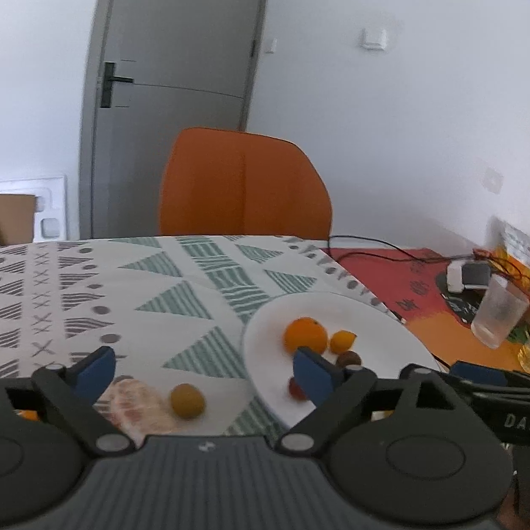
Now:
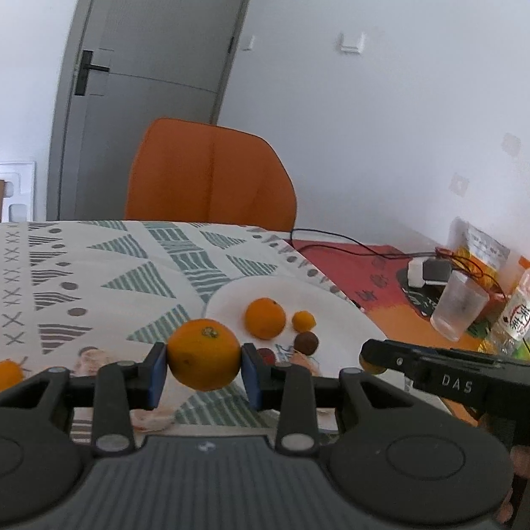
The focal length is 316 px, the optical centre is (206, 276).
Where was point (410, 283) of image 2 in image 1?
[450, 288]
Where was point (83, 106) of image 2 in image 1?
[110, 119]
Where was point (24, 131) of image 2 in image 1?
[52, 146]
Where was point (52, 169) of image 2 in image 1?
[82, 183]
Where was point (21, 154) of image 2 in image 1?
[50, 169]
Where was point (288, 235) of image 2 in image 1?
[325, 244]
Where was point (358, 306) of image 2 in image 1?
[399, 318]
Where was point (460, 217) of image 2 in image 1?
[496, 216]
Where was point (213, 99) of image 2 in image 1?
[240, 105]
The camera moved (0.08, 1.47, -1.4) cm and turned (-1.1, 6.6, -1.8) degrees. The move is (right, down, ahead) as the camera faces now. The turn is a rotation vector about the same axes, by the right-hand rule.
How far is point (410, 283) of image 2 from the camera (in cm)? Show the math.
Match in image 1: (450, 288)
Lens distortion: too large to triangulate
Depth ≈ 56.8 cm
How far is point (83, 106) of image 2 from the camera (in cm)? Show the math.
Match in image 1: (110, 119)
Lens distortion: too large to triangulate
Depth ≈ 131.4 cm
